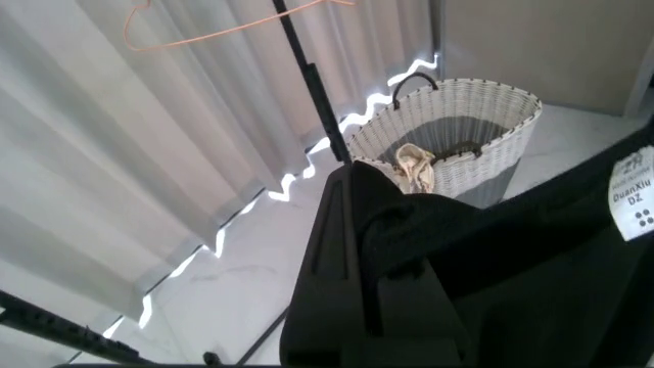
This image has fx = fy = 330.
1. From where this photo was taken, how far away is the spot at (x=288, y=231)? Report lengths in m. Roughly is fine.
~1.45m
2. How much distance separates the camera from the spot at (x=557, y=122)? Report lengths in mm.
~1346mm
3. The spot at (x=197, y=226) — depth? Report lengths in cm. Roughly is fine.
~142cm
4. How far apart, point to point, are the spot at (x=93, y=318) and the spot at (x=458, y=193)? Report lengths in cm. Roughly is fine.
~144cm
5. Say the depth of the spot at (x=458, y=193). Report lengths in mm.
~904mm
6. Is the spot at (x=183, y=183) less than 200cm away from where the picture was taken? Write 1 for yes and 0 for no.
1
